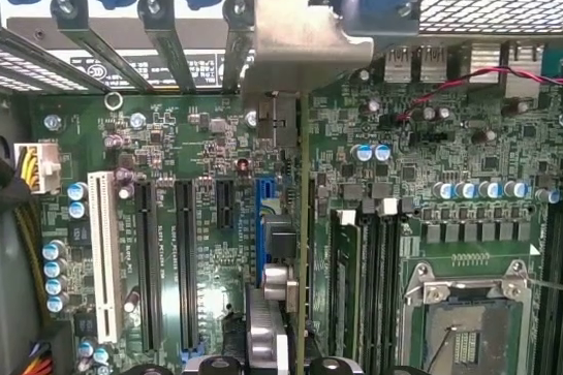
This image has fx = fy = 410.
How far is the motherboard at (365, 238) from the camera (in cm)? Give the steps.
Real span ≈ 27.4 cm
Edges: (42, 222), (544, 248)
Span in the image = √((544 - 42)² + (248 - 222)²) = 503 px
Depth = focal length × real span / span in the image = 410 × 27.4 / 503 = 22.3 cm
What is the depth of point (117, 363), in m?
0.22
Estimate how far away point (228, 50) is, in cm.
12.4
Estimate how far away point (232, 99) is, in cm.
20.5
